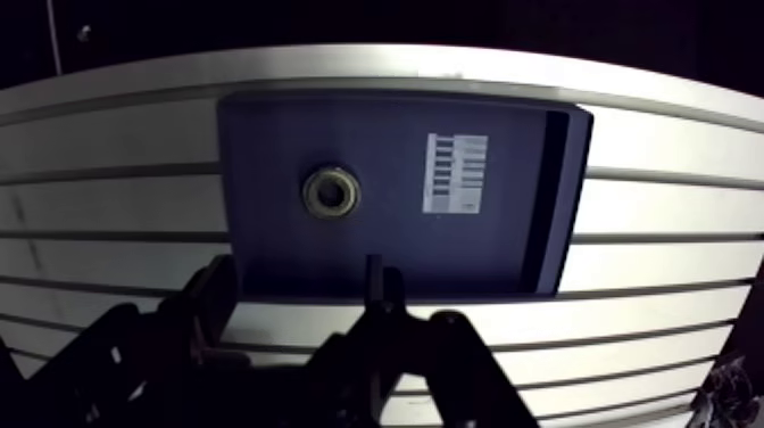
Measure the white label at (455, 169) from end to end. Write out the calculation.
Physical size: about 4.9 cm
Endpoints: (453, 213), (457, 134)
Size in the image = sqrt((457 - 453)^2 + (213 - 134)^2) = 79 px
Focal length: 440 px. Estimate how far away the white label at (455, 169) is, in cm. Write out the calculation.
Distance = focal length * physical size / size in the image = 440 * 4.9 / 79 = 27.3 cm
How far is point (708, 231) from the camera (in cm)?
28.5
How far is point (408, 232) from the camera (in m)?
0.277
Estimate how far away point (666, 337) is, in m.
0.335
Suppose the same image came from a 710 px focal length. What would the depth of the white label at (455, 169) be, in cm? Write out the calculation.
Distance = focal length * physical size / size in the image = 710 * 4.9 / 79 = 44.0 cm
